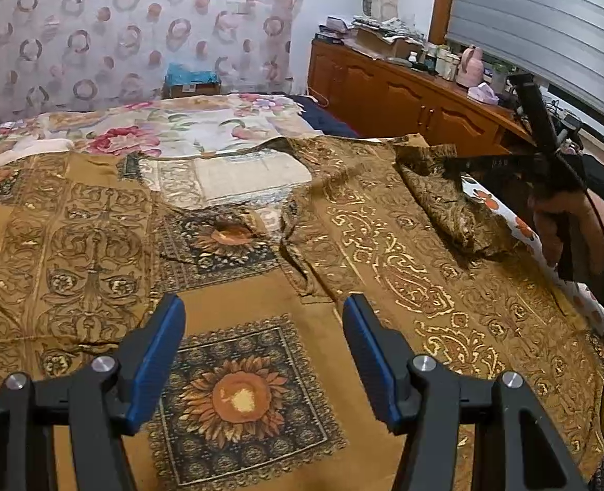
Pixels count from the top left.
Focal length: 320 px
please estimate depth for the wooden cabinet at pixel [398, 95]
I need it in cm. Answer in a sentence. -> Relative to the camera, the wooden cabinet at pixel [398, 95] sits at a depth of 152.5 cm.
I'd like the distance from the camera to the brown-and-gold patterned shirt at pixel [246, 288]. I need it in cm. Answer in a sentence. -> The distance from the camera to the brown-and-gold patterned shirt at pixel [246, 288] is 22.7 cm.
ok so the spot at pixel [217, 394] and the floral quilt at pixel [184, 127], which one is further away from the camera in this shot
Answer in a sentence. -> Out of the spot at pixel [217, 394] and the floral quilt at pixel [184, 127], the one further from the camera is the floral quilt at pixel [184, 127].
depth of the spot at pixel [182, 136]
I need it in cm. Answer in a sentence. -> From the lens, the spot at pixel [182, 136] is about 99.5 cm away.
depth of the spot at pixel [5, 144]
I need it in cm. Answer in a sentence. -> The spot at pixel [5, 144] appears at a camera distance of 71.0 cm.
